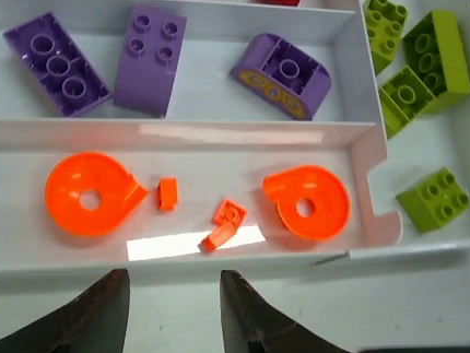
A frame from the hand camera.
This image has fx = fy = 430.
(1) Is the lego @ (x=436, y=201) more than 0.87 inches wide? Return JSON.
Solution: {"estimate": true}
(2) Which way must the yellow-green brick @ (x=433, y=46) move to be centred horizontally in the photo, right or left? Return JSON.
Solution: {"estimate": "left"}
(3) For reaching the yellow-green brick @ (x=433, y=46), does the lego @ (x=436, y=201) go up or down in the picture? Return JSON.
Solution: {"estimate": "up"}
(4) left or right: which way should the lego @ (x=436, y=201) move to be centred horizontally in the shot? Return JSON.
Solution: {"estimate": "left"}
